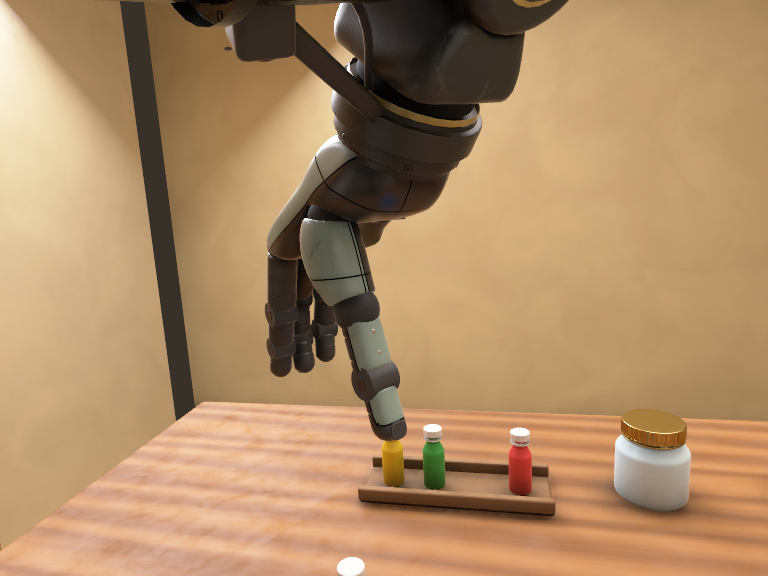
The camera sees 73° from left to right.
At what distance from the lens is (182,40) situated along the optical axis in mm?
2568

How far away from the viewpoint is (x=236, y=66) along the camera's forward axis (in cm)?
253.7

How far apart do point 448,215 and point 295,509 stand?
1.995 m

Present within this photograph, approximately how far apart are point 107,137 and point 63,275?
25.21 inches

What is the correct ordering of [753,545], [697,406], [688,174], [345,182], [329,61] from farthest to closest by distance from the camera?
[697,406], [688,174], [753,545], [345,182], [329,61]

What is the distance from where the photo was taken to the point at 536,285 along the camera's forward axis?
2439 millimetres

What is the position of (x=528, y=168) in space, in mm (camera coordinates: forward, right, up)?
(2350, 652, 539)

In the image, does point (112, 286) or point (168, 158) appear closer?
point (112, 286)

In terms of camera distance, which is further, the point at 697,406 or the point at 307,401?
the point at 307,401

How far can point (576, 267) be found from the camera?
2.387 meters

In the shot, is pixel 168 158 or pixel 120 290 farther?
pixel 168 158

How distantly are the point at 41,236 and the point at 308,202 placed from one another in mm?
2045

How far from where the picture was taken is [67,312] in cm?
199.9

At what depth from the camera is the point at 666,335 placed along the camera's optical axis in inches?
93.02

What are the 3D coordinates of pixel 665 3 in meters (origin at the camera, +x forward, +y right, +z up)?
(2.123, 1.148, 1.160)

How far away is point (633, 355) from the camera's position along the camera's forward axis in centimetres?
240.9

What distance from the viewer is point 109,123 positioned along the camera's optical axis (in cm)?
223.2

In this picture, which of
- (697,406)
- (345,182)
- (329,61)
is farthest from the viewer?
(697,406)

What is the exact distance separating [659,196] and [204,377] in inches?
96.83

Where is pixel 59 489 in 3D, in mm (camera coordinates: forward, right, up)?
(1951, -1216, -755)

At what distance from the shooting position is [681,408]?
240.9 cm

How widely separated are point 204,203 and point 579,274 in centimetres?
189.6

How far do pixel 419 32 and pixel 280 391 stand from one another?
9.126 ft
